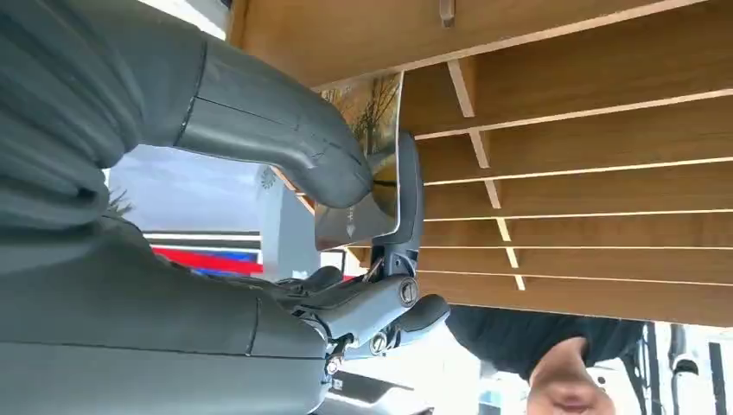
[request] Need depth of the spot at pixel x=549, y=275 from the camera.
(a) 4 inches (b) 8 inches
[reply] b
[request] How far away from the viewer does the spot at pixel x=430, y=258 sit?
(a) 10 inches (b) 21 inches
[reply] a
[request] Need to know the nearer one: the spot at pixel x=342, y=383 or the spot at pixel x=654, y=128.
(a) the spot at pixel x=342, y=383 (b) the spot at pixel x=654, y=128
[reply] b
[request] At what distance from the camera does the spot at pixel x=529, y=86 appear?
(a) 3 inches (b) 5 inches (c) 2 inches (d) 7 inches
[reply] b
